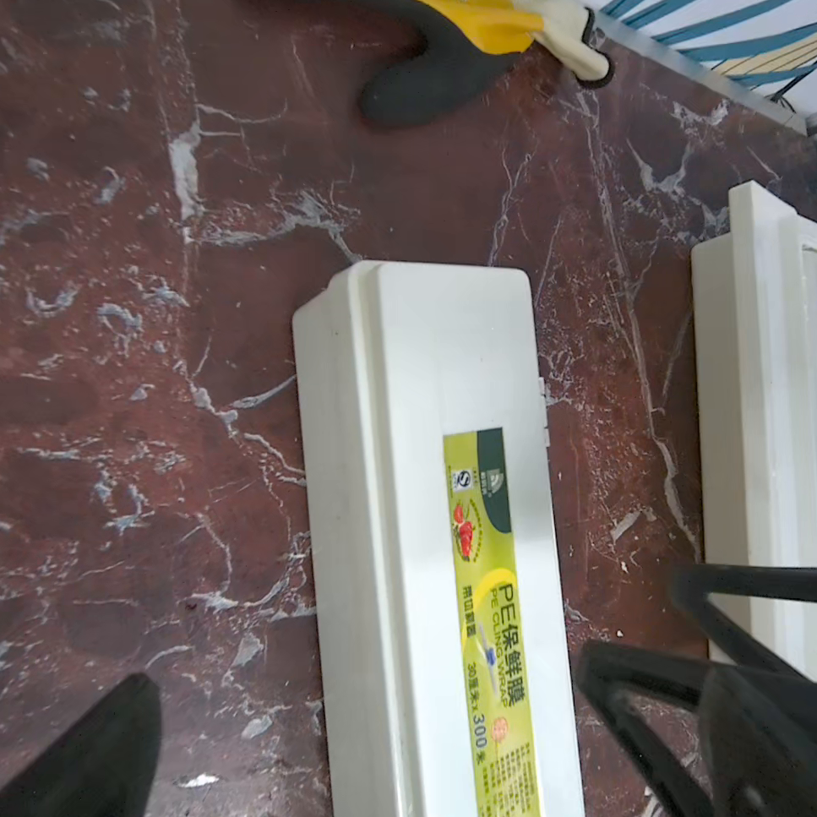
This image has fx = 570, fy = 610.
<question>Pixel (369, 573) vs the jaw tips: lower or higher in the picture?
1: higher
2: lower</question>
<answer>1</answer>
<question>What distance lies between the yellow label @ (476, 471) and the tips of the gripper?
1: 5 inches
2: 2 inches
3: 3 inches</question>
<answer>1</answer>
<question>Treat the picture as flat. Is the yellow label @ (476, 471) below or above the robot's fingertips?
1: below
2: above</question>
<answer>2</answer>
